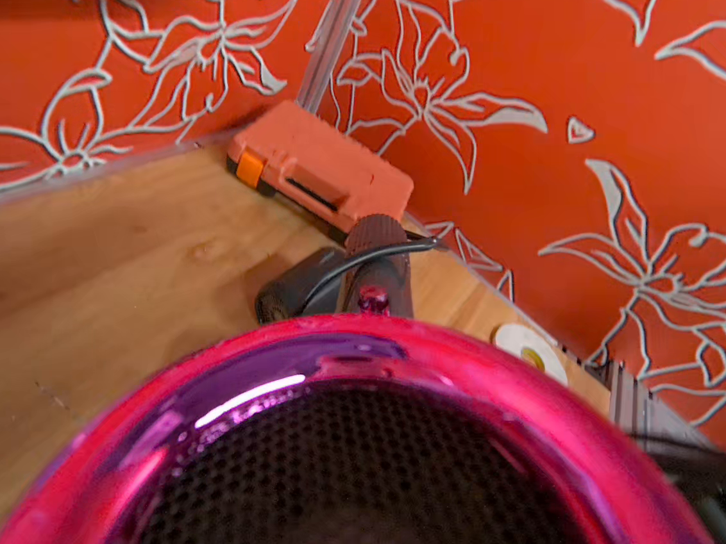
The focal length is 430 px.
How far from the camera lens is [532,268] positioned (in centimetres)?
76.1

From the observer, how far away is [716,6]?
536 mm

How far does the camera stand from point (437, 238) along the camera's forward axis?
2.681 feet

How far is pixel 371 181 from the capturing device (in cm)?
70.8

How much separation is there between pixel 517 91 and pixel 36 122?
646 millimetres

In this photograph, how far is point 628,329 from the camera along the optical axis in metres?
0.72

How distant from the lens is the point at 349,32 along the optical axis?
75.7 cm

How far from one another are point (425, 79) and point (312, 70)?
0.21 m

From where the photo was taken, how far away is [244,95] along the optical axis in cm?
68.0

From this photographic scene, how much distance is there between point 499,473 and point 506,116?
0.71 metres

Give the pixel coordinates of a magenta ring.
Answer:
[151,411]

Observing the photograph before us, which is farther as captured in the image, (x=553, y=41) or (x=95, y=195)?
(x=553, y=41)

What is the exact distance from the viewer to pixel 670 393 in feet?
2.39

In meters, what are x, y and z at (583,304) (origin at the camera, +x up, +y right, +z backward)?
(-0.050, 0.369, -0.744)

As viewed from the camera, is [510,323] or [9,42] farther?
[510,323]

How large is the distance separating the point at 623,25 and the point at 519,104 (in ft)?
0.52

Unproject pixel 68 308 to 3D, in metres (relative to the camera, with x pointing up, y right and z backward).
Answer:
(-0.036, -0.317, -0.455)

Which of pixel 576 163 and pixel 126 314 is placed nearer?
pixel 126 314
